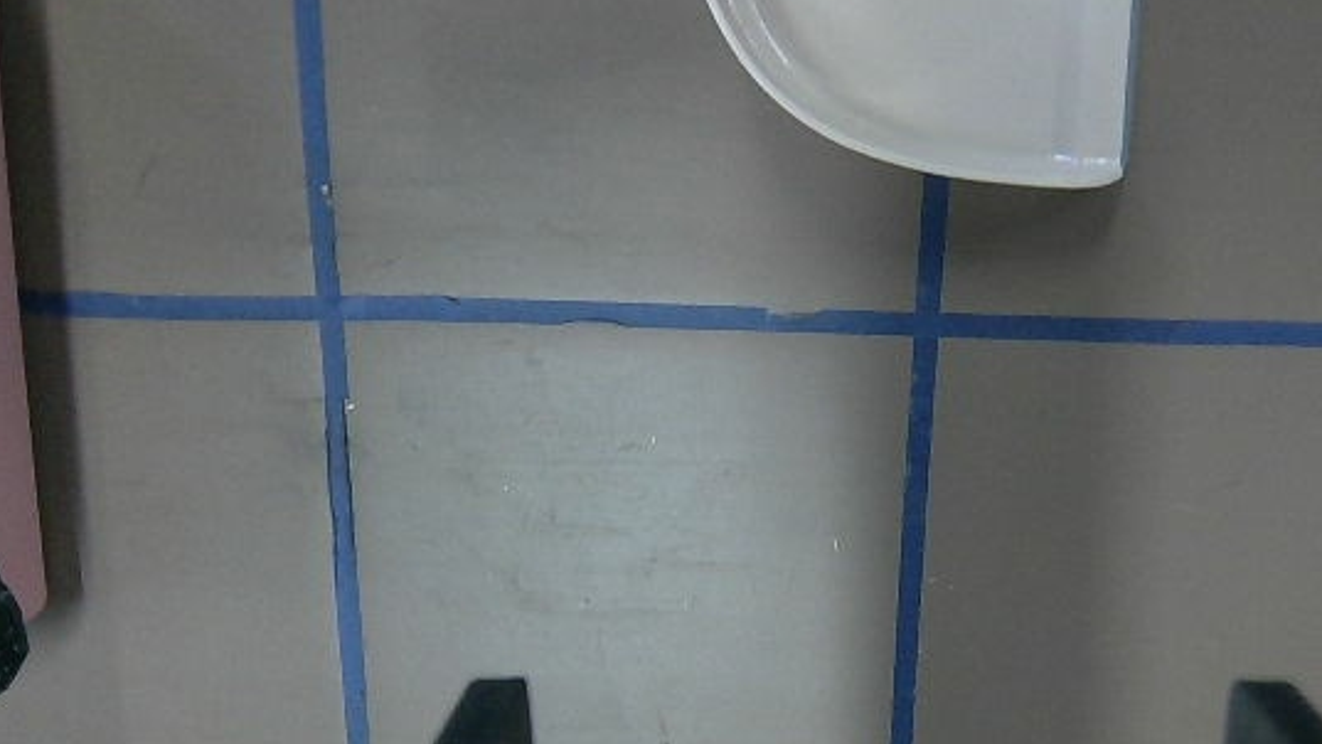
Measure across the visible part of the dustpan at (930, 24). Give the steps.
True size ≈ 14.8 cm
Edges: (720, 24), (1131, 24)
Apparent size = 1131 - 720 = 411 px
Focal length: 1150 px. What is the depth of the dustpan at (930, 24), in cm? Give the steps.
Depth = focal length · true size / apparent size = 1150 · 14.8 / 411 = 41.4 cm
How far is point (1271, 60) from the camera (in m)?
0.427
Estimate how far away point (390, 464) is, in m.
0.444
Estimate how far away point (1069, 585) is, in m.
0.463
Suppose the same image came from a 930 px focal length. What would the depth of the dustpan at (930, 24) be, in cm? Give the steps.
Depth = focal length · true size / apparent size = 930 · 14.8 / 411 = 33.5 cm
